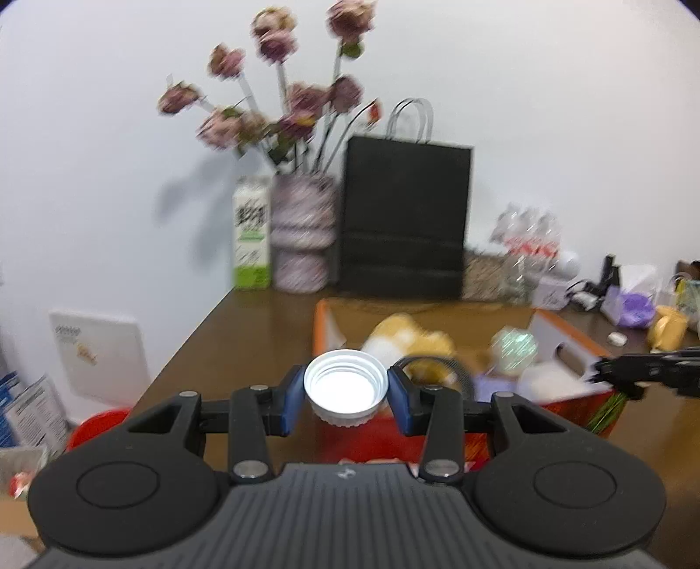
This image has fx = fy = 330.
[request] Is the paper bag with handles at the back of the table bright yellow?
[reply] No, the paper bag is black.
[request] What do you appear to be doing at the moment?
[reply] I seem to be moving a round white ribbed object, perhaps to or from the open box on the table.
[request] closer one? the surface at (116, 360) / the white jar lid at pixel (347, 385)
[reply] the white jar lid at pixel (347, 385)
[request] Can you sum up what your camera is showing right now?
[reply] My gripper holds a round white ribbed object in front of a brown table with an open box of assorted items, a black paper bag, a vase of flowers and some bottles against a pale wall.
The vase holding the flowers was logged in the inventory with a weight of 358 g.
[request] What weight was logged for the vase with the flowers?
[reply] 358 g
